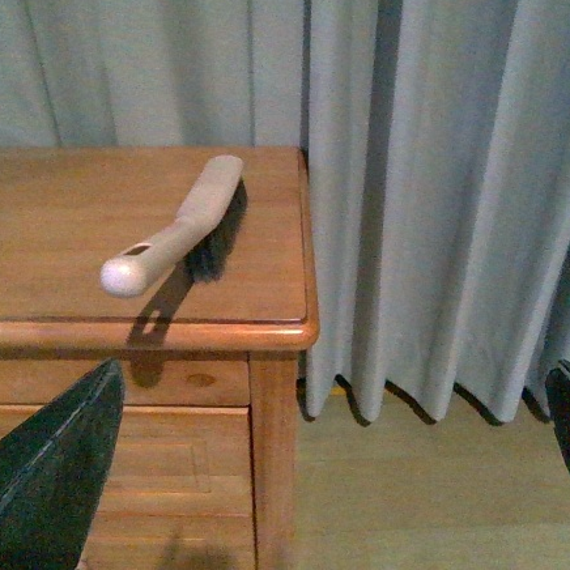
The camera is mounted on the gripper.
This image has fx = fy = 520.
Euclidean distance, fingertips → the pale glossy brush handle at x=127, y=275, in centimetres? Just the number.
19.6

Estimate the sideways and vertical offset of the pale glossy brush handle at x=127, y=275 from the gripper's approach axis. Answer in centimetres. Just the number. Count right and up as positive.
[-9.3, -7.3]

